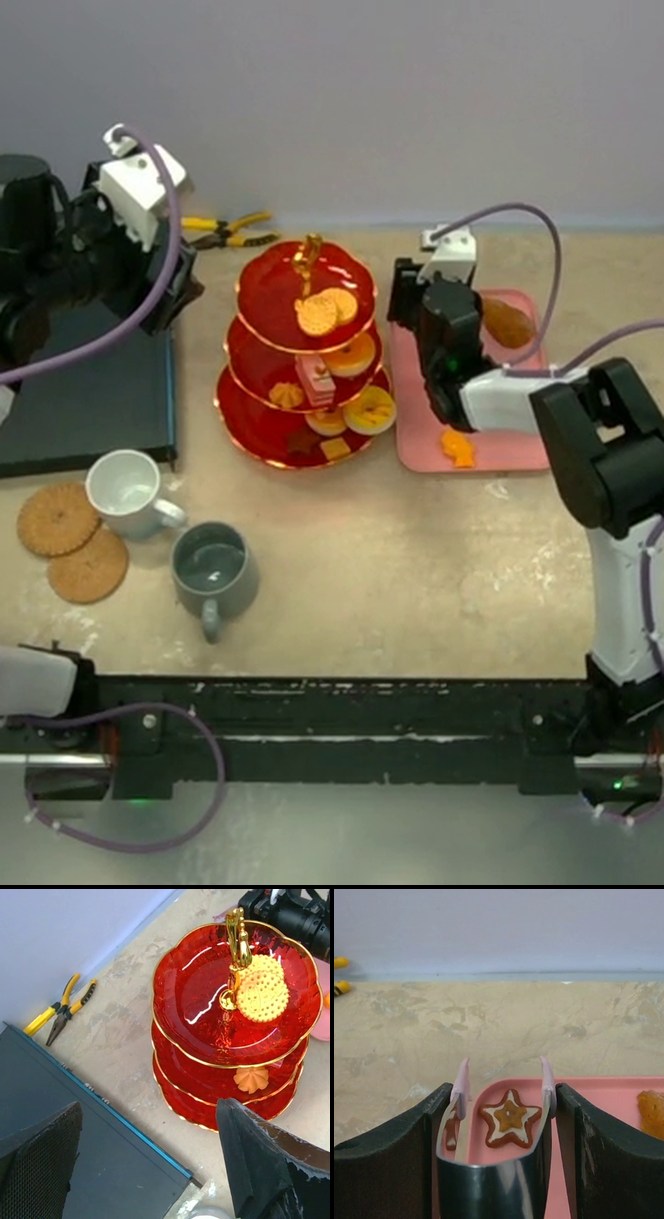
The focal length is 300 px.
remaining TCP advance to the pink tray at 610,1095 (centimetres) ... 5
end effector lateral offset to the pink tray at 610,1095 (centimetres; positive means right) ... 9
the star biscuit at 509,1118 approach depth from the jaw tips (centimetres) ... 3
